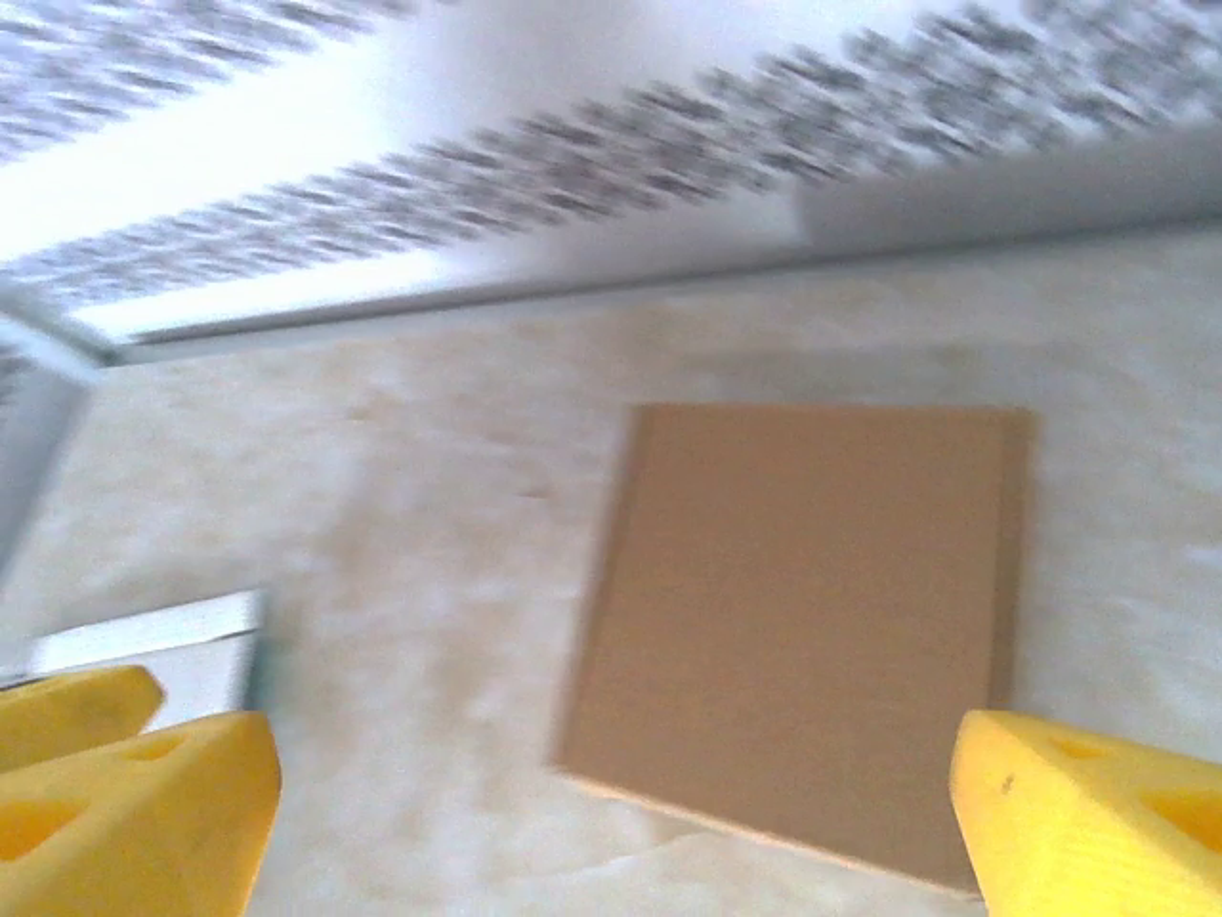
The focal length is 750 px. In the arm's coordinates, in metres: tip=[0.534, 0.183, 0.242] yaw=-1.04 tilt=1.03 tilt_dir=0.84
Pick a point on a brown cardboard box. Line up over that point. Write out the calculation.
Brown cardboard box: at (804, 600)
Going straight down, the gripper lands at: (870, 823)
Offset right in the picture: about -0.010 m
Offset up in the picture: about 0.071 m
Picture right, in the arm's axes = (cos(yaw), sin(yaw)) = (cos(-1.04), sin(-1.04)) = (0.506, -0.862)
Picture up, in the arm's axes = (-sin(yaw), cos(yaw)) = (0.862, 0.506)
Move = offset right * picture right + offset up * picture up = -0.010 * (0.506, -0.862) + 0.071 * (0.862, 0.506) = (0.056, 0.045) m
New position = tip + move = (0.534, 0.183) + (0.056, 0.045) = (0.590, 0.228) m
Distance to move = sqrt(0.056^2 + 0.045^2) = 0.072 m
Lined up already (within 0.02 m)? 0.072 >= 0.02, so no
